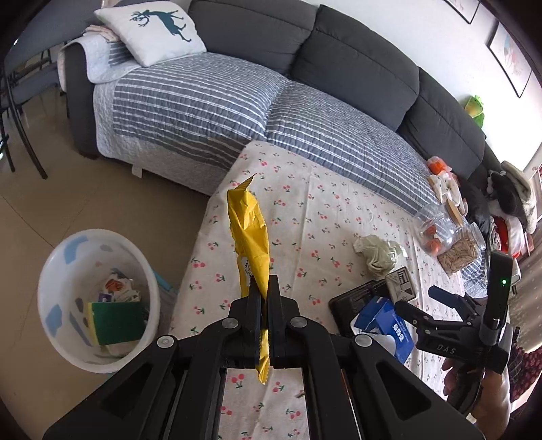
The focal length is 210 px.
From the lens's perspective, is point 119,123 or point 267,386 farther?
point 119,123

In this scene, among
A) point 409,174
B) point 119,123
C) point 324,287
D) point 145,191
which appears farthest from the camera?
point 145,191

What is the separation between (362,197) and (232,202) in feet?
1.246

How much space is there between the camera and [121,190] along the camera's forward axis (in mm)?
577

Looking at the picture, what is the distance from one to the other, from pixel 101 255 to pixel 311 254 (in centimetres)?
31.9

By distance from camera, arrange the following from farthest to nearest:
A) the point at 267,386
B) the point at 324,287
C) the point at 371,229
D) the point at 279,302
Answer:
the point at 371,229 → the point at 324,287 → the point at 267,386 → the point at 279,302

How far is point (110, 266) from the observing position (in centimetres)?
27.9

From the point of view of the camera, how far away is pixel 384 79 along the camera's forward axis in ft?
2.046

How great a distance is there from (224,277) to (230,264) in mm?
19

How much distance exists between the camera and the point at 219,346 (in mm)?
60

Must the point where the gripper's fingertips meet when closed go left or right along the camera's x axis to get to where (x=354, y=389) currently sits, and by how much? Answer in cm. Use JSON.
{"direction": "right", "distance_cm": 2.9}

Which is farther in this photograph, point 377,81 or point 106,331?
point 377,81

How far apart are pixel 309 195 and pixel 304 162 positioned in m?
0.092

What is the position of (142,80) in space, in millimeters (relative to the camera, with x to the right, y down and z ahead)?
(-308, -371, 354)

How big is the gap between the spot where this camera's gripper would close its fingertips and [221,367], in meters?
0.079

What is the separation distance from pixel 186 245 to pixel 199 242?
0.349m

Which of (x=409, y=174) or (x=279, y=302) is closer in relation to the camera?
(x=279, y=302)

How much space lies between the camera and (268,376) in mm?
179

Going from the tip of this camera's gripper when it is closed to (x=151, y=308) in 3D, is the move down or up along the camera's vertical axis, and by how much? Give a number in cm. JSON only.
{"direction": "down", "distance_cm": 5.5}

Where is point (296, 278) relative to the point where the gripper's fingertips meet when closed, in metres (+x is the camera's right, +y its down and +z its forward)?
(0.041, 0.029, 0.129)

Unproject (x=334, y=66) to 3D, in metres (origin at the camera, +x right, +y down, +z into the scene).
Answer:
(0.286, -0.668, 0.627)

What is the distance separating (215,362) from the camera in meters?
0.053

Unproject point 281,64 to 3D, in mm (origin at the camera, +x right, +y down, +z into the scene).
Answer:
(68, -677, 661)

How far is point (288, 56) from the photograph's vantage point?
2.083 feet

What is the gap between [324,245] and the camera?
0.307 meters

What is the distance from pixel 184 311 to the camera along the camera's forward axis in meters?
0.199

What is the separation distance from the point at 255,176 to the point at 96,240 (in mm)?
271
